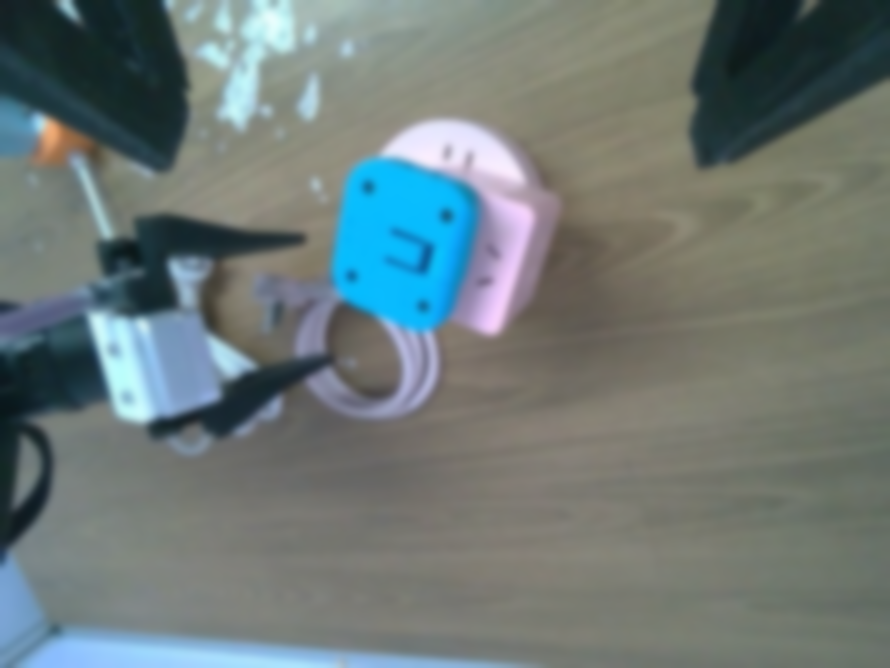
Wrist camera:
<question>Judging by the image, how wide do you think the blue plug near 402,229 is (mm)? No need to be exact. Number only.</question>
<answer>58</answer>
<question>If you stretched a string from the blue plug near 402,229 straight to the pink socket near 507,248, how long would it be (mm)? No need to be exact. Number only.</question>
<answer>44</answer>
